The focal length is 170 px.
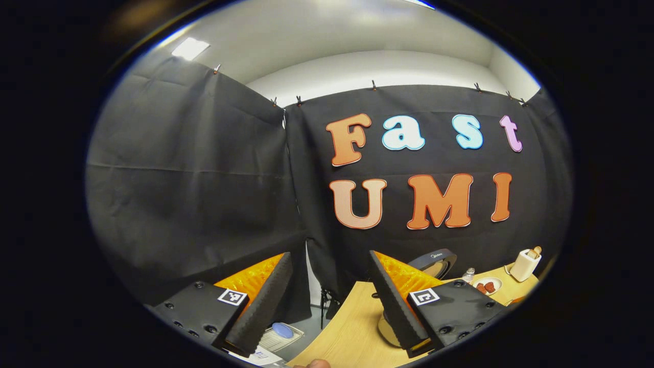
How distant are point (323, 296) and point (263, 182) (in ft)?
3.58

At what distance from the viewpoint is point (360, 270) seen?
2.651 feet

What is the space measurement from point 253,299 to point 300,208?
86.5 cm

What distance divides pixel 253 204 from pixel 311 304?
113.2 cm

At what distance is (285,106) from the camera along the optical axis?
1.02 meters

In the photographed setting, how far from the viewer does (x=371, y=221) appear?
2.516ft

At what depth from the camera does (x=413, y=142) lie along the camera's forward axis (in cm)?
69.7

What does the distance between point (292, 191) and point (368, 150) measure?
1.622 feet

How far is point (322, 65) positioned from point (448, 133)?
1.11m

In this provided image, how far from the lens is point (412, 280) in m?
0.08

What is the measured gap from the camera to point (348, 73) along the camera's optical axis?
2.899 feet

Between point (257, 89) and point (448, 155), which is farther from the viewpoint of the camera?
point (257, 89)

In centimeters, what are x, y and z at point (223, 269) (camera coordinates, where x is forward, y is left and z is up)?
(42.7, 37.5, -34.5)

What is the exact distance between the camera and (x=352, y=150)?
815 millimetres

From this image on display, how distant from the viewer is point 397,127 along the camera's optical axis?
733 millimetres

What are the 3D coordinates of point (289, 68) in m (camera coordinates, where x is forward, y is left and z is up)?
(1.141, 0.354, 1.251)

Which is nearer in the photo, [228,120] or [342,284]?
[228,120]

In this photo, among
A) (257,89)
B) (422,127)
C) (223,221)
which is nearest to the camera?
(223,221)

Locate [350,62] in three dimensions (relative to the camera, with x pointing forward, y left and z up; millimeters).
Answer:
(896, -173, 1064)

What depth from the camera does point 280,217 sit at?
78.7cm

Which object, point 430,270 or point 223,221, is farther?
point 223,221

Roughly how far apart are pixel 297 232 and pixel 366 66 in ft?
4.39

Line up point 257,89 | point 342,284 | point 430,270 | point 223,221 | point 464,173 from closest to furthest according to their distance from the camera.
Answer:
point 430,270
point 223,221
point 464,173
point 342,284
point 257,89
